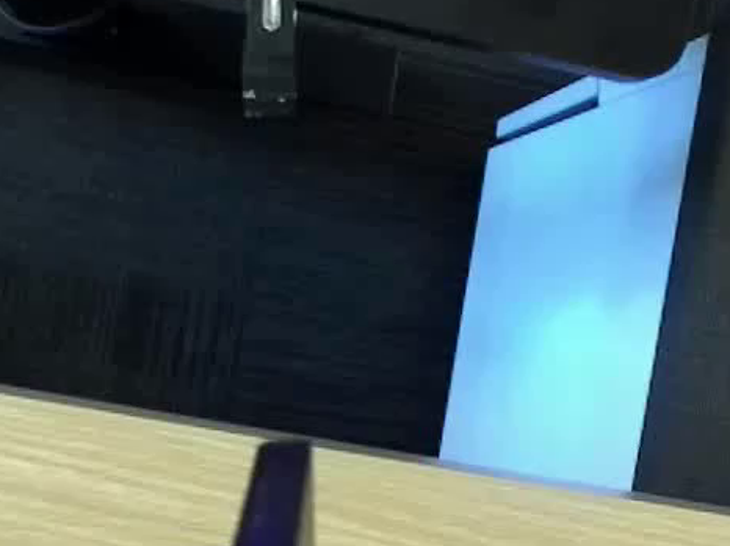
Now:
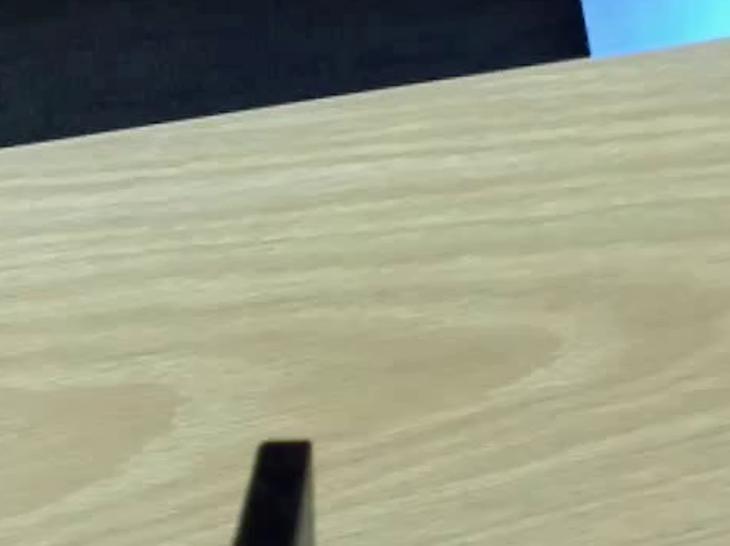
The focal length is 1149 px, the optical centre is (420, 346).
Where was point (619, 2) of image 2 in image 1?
[495, 273]
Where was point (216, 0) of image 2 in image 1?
[145, 133]
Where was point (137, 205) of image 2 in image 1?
out of view
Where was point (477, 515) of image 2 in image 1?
out of view
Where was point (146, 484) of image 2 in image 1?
out of view
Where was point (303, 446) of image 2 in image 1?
on the gripper
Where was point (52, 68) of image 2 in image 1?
out of view
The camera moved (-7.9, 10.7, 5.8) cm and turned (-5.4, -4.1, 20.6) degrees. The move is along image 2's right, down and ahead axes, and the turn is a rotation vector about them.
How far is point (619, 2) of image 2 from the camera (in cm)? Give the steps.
Same point in image 1: (495, 273)
Lens distortion: small
With the camera's turn undone = (495, 273) rotated by (5.4, 4.1, -20.6) degrees = (527, 128)
Shift in y = 128 - 2 = 126 px
Pixels from centre = 128 - 346 = -218 px
Depth = (focal length × move down - pixels from centre × move ahead) / shift = (1149 × 10.7 - (-218) × 5.8) / 126 = (12294.3 - (-1264.4)) / 126 = 13558.7 / 126 = 107.6 cm
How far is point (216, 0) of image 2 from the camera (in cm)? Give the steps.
Same point in image 1: (145, 133)
Lens distortion: small
With the camera's turn undone = (145, 133) rotated by (5.4, 4.1, -20.6) degrees = (149, 123)
Shift in y = 123 - 0 = 123 px
Pixels from centre = 123 - 346 = -223 px
Depth = (focal length × move down - pixels from centre × move ahead) / shift = (1149 × 10.7 - (-223) × 5.8) / 123 = (12294.3 - (-1293.4)) / 123 = 13587.7 / 123 = 110.5 cm
